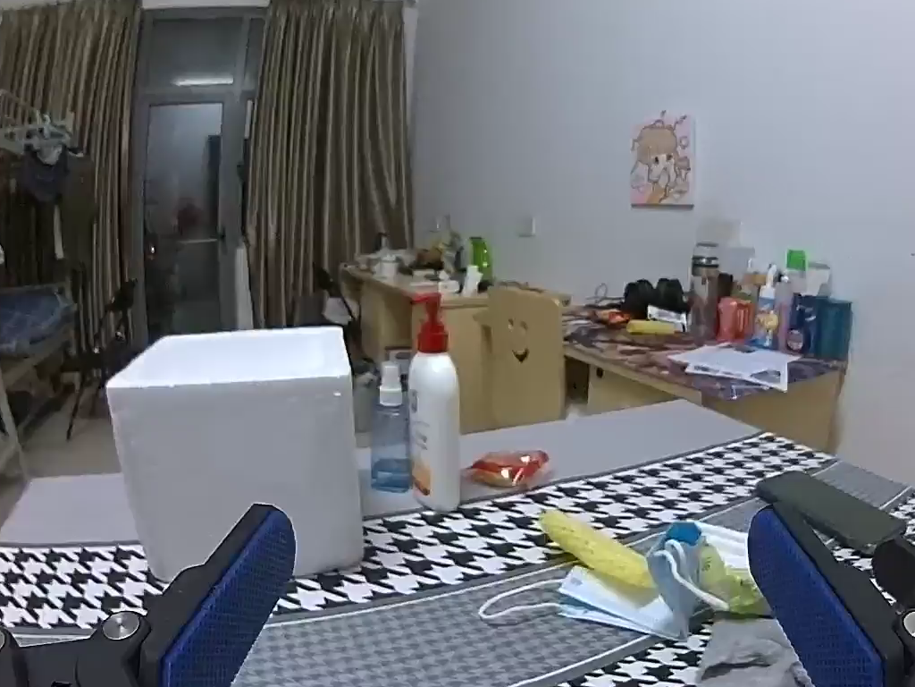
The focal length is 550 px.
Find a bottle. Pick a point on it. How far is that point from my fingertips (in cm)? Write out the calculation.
Where the fingertips would meet: pixel (518, 489), depth ≈ 13.1 cm
Bottle: pixel (433, 384), depth ≈ 46.8 cm
Forward = object depth - fingertip depth = 46.8 - 13.1 = 33.7 cm
Right of the fingertips ≈ -7.3 cm
Down from the fingertips ≈ -0.2 cm
Distance = √(forward² + right² + down²) = √(33.7² + (-7.3)² + (-0.2)²) = 34.5 cm
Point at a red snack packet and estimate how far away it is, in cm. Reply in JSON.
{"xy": [503, 468], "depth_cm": 54.8}
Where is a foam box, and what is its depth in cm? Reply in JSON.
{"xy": [225, 424], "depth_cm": 32.4}
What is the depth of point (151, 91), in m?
2.959
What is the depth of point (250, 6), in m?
3.060
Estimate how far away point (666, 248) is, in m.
1.757
